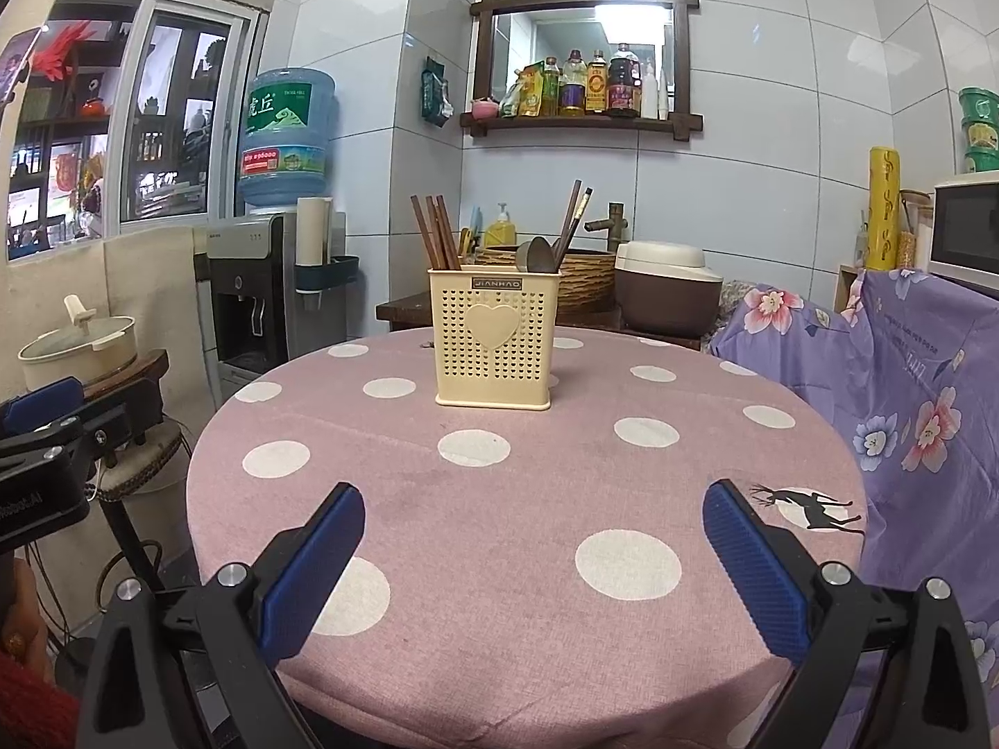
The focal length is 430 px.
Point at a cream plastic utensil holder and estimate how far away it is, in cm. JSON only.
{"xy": [492, 314], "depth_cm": 45.2}
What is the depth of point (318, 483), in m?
0.319
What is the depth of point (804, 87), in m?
0.933
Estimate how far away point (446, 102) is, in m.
1.064
